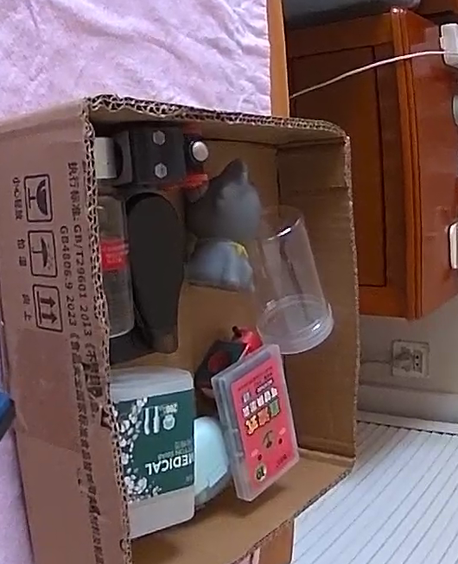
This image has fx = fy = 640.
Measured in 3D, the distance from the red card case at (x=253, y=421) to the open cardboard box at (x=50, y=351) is 6.1 in.
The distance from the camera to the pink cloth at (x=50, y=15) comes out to 12.1 in.
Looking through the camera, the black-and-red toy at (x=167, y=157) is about 11.7 in away.
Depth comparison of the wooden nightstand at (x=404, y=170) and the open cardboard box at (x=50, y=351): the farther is the wooden nightstand.
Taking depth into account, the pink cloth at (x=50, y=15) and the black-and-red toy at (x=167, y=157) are 4.1 in apart.
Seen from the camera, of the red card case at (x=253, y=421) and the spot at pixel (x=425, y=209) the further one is the spot at pixel (x=425, y=209).
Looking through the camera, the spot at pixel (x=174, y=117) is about 11.5 in away.
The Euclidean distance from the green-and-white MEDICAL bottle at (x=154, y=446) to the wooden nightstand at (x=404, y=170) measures 28.5 in.
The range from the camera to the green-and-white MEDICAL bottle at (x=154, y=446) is 12.4 in.
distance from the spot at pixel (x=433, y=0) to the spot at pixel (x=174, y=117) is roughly 35.7 in
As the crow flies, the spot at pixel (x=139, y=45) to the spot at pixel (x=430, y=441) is 44.9 in.
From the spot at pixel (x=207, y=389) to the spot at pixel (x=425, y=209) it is 25.7 in.
